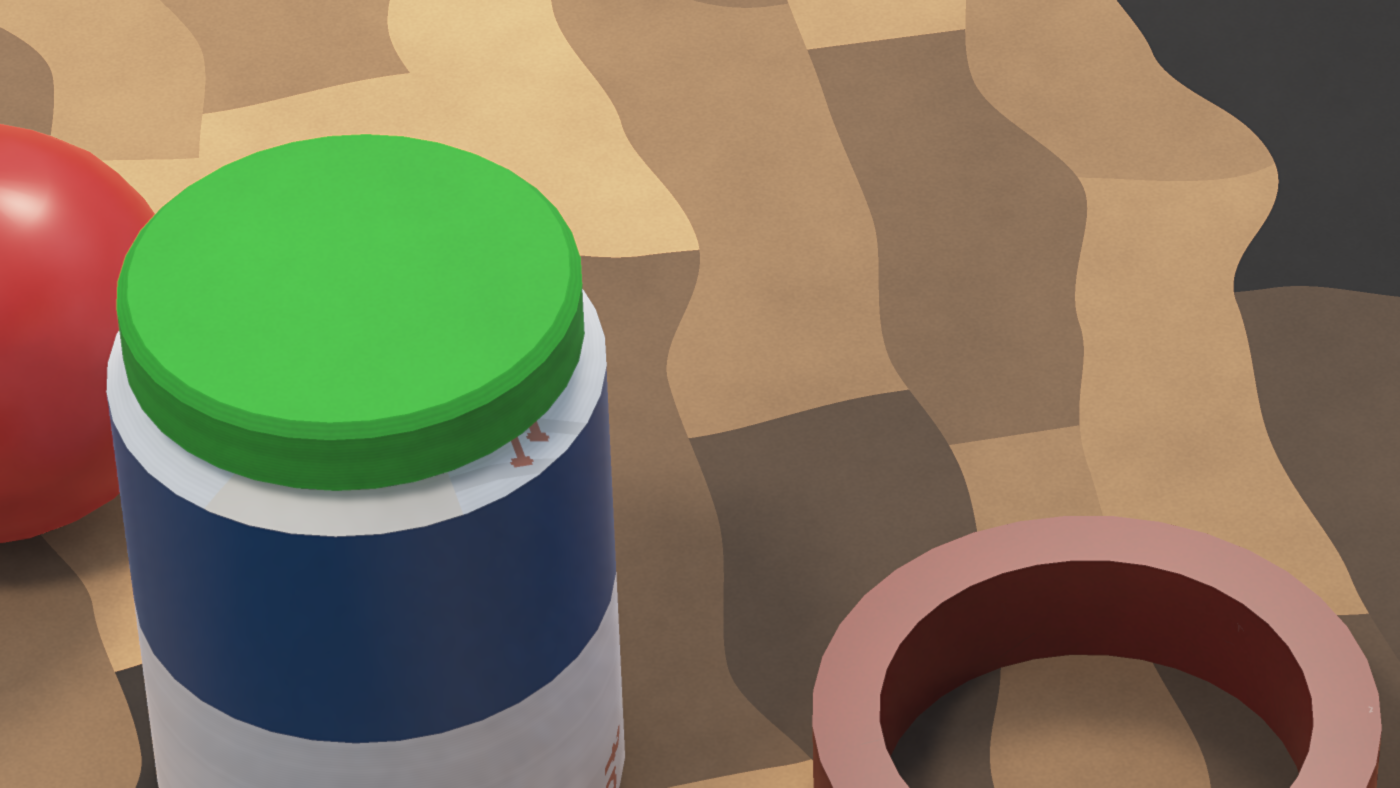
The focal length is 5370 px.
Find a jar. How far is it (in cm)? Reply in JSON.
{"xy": [368, 477], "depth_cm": 86.5}
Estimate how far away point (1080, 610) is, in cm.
97.8
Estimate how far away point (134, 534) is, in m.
0.902
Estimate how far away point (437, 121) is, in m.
1.106
